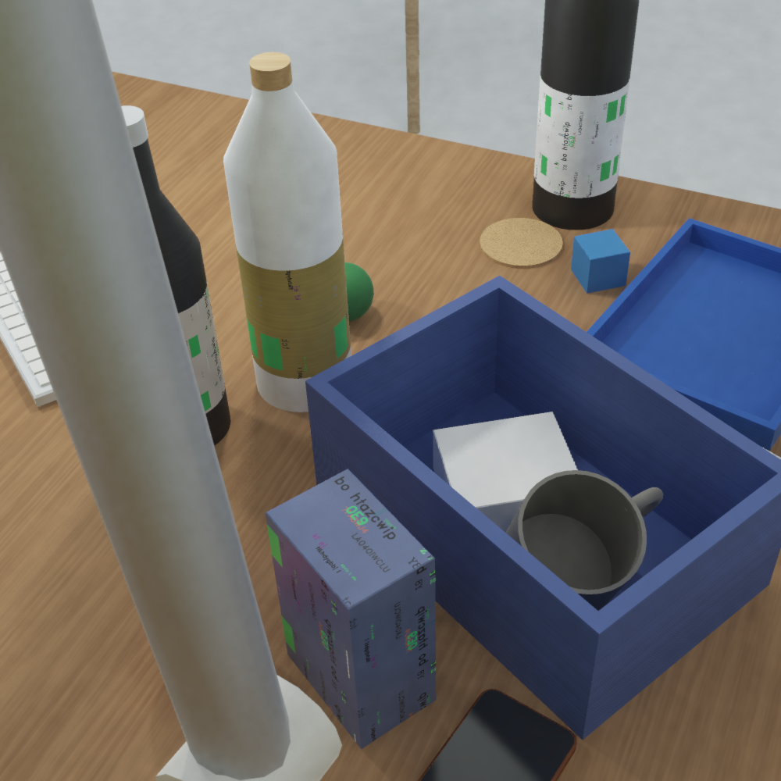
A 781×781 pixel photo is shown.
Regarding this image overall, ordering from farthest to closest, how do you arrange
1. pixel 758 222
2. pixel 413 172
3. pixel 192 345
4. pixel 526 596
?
pixel 413 172, pixel 758 222, pixel 192 345, pixel 526 596

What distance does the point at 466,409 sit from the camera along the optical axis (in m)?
0.996

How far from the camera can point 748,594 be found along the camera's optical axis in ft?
2.722

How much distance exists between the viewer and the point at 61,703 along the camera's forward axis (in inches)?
31.24

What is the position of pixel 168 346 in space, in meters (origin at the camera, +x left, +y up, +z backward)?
(0.079, 0.016, -0.404)

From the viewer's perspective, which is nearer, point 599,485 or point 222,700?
point 222,700

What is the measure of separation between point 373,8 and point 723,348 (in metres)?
2.295

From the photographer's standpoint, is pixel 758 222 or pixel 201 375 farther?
pixel 758 222

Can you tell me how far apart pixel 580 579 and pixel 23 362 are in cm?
54.9

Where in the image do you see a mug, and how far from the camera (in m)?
(585, 531), 0.839 m

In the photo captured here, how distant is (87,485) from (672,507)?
1.563ft

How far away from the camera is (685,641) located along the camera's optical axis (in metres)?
0.792

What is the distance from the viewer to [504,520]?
2.845 ft

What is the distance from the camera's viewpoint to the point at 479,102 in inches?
105.55

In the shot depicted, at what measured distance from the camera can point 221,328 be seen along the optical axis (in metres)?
1.094

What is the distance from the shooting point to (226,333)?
3.570ft

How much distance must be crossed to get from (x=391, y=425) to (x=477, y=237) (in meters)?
0.333

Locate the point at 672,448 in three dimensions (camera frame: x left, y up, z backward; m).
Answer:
(-0.211, -0.044, -0.849)

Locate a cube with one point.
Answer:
(600, 261)
